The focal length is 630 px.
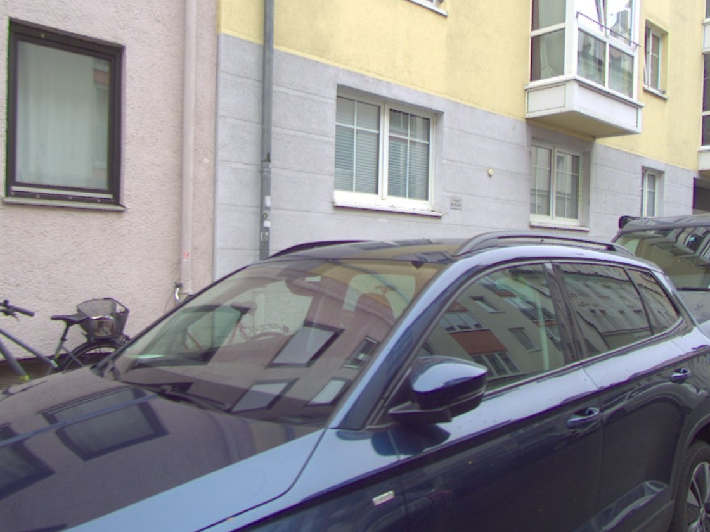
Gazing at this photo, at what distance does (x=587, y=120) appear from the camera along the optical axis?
10.1 metres

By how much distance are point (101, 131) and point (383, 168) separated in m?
3.36

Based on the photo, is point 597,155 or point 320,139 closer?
point 320,139

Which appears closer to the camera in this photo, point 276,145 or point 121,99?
point 121,99

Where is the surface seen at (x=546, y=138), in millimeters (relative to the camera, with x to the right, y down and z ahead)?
(2980, -1932, 10149)

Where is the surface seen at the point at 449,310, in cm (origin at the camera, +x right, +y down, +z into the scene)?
(48, 22, 332)

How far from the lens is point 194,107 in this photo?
5.55 metres

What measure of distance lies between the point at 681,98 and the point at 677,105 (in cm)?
26

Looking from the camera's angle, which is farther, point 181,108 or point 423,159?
point 423,159

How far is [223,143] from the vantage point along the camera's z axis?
5875 millimetres

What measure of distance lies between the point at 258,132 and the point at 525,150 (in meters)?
4.84

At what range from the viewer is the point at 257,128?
613cm

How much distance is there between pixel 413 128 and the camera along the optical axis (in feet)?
26.4

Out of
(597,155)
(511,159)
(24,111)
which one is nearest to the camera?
(24,111)

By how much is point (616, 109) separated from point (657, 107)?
11.6ft

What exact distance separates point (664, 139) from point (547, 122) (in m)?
4.42

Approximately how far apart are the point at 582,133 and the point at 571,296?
8.94m

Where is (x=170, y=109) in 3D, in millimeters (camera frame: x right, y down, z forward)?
(-1651, -1352, 5511)

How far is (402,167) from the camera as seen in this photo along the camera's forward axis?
7.89 meters

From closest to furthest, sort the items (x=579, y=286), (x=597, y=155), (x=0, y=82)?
(x=579, y=286), (x=0, y=82), (x=597, y=155)

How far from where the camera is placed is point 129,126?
17.2 ft

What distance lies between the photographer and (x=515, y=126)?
30.5ft

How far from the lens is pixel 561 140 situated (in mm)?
10332
